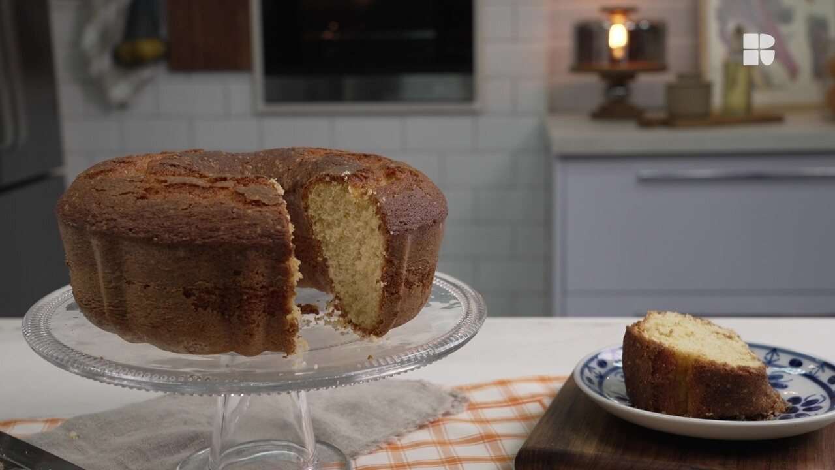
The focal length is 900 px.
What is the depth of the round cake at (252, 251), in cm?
88.7
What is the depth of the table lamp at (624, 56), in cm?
273.0
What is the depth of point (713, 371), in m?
0.90
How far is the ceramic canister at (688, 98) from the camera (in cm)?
251.2
